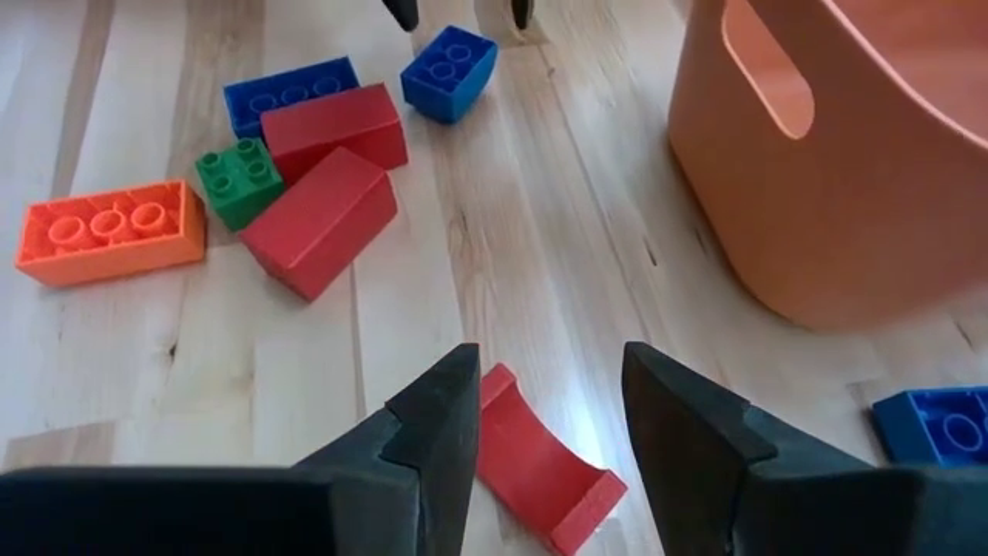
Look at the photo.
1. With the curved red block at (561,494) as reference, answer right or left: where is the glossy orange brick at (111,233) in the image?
left
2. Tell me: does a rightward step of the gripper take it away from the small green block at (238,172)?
yes
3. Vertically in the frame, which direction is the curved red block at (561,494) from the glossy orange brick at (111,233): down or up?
down
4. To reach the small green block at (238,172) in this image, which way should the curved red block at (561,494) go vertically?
up
